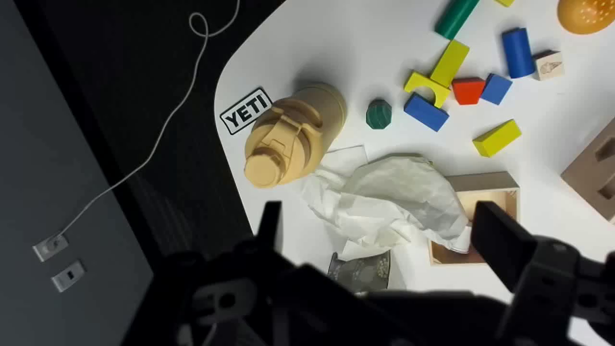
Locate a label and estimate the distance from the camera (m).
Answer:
(246,111), 0.641 m

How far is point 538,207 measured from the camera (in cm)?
58.5

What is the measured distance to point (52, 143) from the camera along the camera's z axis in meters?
1.51

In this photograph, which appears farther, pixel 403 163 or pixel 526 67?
pixel 403 163

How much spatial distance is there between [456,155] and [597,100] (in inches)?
7.91

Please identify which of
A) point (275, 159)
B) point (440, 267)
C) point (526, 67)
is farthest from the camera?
point (440, 267)

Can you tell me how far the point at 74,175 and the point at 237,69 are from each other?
1.35 meters

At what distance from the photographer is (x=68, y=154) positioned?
157.1 centimetres

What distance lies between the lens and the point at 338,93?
0.56 metres

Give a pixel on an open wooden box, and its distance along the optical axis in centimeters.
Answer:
[485,181], 56.2 centimeters

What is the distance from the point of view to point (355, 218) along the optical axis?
0.60 m

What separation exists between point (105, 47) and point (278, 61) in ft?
4.44

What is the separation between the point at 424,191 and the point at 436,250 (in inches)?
4.91

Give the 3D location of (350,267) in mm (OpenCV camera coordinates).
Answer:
(72, 169, 634)

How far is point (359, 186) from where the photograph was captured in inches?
23.38

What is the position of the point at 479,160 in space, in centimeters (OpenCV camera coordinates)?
(27.7, -2.2, 57.8)

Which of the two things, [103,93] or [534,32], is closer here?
[534,32]

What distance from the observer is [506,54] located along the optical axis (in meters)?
0.50

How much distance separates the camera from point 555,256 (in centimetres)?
11.1

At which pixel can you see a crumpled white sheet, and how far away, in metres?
(403, 191), 0.568 metres
